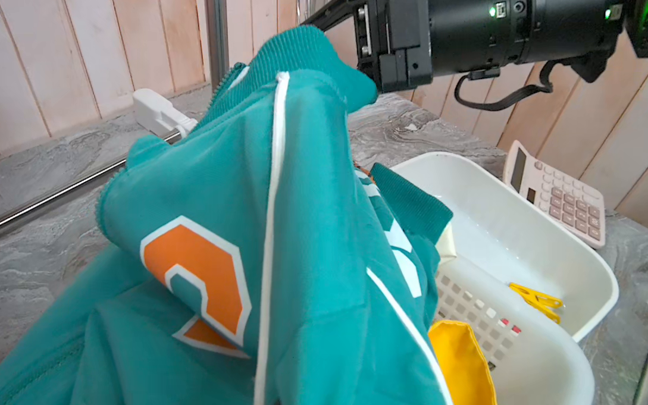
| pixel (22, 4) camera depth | 477 millimetres |
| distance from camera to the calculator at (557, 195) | 562 millimetres |
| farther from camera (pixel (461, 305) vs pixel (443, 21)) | Pixel (461, 305) |
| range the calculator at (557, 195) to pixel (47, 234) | 638 millimetres |
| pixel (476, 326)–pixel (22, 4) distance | 615 millimetres |
